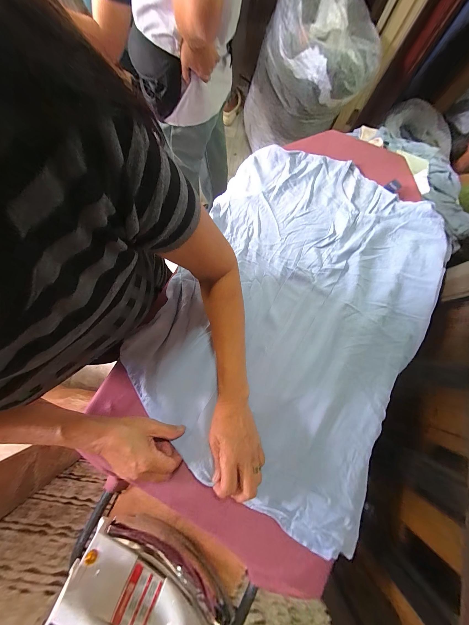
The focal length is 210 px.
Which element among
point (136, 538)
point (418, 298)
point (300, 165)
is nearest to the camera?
point (136, 538)

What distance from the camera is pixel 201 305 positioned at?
417mm

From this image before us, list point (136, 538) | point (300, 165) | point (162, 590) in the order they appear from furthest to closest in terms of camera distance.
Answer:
point (300, 165)
point (136, 538)
point (162, 590)

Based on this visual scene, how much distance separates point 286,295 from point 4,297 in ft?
1.217

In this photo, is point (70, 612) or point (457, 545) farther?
point (457, 545)

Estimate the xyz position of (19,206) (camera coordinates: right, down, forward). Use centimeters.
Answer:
(-12.0, -5.9, 11.8)

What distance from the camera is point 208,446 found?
33.0cm

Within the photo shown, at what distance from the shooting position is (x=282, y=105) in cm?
113.0

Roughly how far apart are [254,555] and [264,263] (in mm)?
479

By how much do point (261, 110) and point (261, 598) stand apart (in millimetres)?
1963

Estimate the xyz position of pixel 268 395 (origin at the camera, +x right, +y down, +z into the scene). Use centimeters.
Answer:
(5.9, 14.7, 37.2)

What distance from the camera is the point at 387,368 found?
0.386 metres

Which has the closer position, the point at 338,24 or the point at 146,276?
the point at 146,276

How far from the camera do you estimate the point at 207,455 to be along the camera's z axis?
1.074ft

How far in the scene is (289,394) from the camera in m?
0.372

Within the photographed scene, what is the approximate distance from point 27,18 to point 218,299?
0.898ft

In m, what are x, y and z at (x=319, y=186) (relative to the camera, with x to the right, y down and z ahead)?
(0.190, -0.284, 0.475)

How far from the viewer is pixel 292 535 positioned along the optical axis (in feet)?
1.049

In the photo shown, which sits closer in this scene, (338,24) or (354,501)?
(354,501)

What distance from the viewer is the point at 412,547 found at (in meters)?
0.348

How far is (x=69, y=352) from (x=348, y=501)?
45.0 cm

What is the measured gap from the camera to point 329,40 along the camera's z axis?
89.4 centimetres

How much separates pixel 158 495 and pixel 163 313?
295mm
